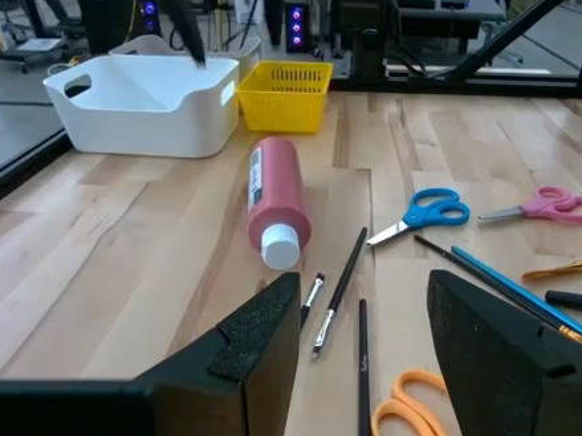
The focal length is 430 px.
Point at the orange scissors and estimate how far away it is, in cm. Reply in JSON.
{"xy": [401, 406], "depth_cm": 23.3}
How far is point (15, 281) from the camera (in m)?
0.321
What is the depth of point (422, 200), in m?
0.426
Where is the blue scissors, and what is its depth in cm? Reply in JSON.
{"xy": [431, 215], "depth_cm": 39.2}
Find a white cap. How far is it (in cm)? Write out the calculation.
Location: (280, 241)
Endpoints: (261, 247), (298, 247)
Span in the image = 298 − 261 = 37 px
Real span ≈ 2.7 cm
Depth = focal length × real span ÷ span in the image = 430 × 2.7 ÷ 37 = 31.4 cm
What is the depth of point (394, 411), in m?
0.231
